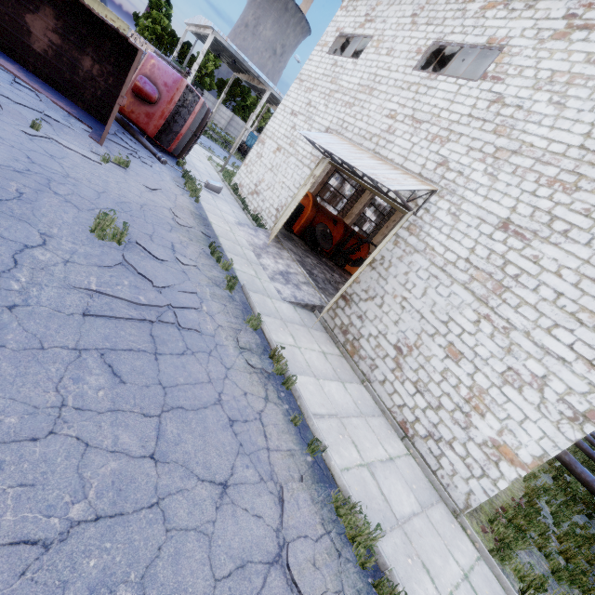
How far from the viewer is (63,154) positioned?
24.9ft

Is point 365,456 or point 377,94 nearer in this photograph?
point 365,456

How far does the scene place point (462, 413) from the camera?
6.90m

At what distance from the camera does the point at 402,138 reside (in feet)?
33.6

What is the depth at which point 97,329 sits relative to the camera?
4.14m

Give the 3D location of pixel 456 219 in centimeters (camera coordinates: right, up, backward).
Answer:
(437, 214, -820)

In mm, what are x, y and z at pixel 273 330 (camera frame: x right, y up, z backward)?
(-591, -823, -7422)

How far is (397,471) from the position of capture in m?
6.00

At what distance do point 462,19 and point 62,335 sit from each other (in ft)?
46.4

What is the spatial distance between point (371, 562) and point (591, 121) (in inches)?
382

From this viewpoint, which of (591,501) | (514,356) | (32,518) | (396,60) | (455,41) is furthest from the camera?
(591,501)

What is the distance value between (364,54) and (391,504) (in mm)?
16056

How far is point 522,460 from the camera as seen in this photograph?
598cm

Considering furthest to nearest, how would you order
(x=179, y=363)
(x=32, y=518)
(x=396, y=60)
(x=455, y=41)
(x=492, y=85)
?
(x=396, y=60)
(x=455, y=41)
(x=492, y=85)
(x=179, y=363)
(x=32, y=518)

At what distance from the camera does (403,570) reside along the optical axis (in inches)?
168

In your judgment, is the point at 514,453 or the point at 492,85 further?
the point at 492,85

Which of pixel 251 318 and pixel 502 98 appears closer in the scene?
pixel 251 318

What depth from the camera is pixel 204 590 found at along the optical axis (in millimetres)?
2701

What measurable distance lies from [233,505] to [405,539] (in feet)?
10.3

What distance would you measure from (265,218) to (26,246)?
36.2 ft

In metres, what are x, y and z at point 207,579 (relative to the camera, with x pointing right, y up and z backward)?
(-0.84, -2.63, -2.78)

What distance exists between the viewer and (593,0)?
7.29 m

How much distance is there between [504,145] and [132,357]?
985 centimetres
